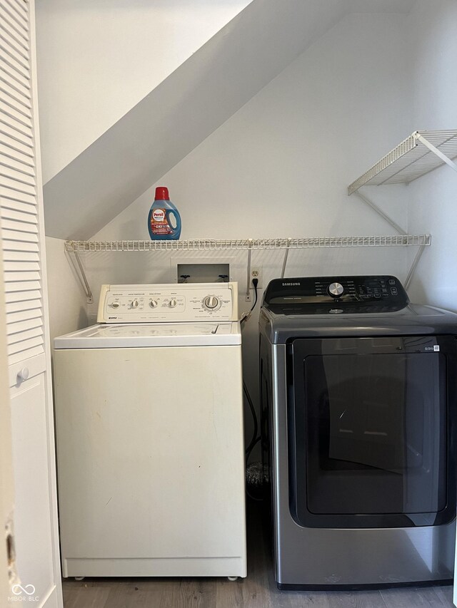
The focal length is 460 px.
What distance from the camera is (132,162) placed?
1797 millimetres

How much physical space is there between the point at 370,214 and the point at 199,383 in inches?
49.5

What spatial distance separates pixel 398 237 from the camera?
6.52 feet

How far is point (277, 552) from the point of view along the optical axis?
1.54 meters

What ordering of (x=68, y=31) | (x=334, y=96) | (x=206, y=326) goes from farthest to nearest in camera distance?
(x=334, y=96) → (x=206, y=326) → (x=68, y=31)

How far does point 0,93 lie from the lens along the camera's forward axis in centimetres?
108

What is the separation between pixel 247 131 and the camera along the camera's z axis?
2.19 meters

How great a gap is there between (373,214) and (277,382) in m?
1.14

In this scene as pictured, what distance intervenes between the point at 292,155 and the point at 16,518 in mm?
1842

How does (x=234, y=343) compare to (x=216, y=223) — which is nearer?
(x=234, y=343)

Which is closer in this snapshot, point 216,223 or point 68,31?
point 68,31

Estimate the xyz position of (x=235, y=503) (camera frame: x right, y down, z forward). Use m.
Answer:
(0.02, 0.68, 1.55)

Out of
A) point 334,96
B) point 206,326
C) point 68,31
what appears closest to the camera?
point 68,31

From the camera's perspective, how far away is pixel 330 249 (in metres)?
2.22

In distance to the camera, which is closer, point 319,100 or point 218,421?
point 218,421

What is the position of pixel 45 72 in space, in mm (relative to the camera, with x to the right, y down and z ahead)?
(-591, -749, 1477)

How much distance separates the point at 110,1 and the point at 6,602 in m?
1.61

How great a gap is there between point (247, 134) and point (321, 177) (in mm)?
412

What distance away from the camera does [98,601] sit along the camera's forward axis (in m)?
1.54

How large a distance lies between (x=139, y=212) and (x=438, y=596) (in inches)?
76.4

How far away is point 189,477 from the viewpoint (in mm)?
1549

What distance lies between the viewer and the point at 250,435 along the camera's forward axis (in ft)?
7.43

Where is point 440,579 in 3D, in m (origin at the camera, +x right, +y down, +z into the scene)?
(0.71, 0.92, 1.53)
